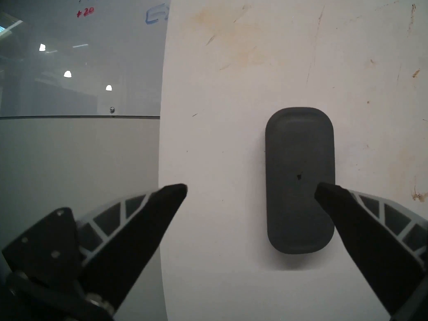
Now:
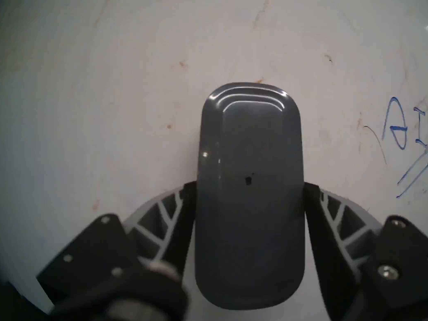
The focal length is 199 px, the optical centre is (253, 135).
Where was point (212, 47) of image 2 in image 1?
[386, 49]
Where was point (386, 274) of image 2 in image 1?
on the gripper
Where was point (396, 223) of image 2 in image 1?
on the gripper
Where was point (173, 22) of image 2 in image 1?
[361, 34]
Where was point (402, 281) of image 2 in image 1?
on the gripper
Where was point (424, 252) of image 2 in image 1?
on the gripper
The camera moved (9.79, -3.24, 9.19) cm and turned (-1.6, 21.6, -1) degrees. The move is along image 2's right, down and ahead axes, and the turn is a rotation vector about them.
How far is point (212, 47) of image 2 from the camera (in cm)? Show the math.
Match in image 1: (386, 49)
Lens distortion: too large to triangulate
Estimated depth ≈ 15.1 cm
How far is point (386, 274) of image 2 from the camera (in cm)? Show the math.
Match in image 1: it moves with the camera, so can't triangulate
Estimated depth ≈ 4.7 cm
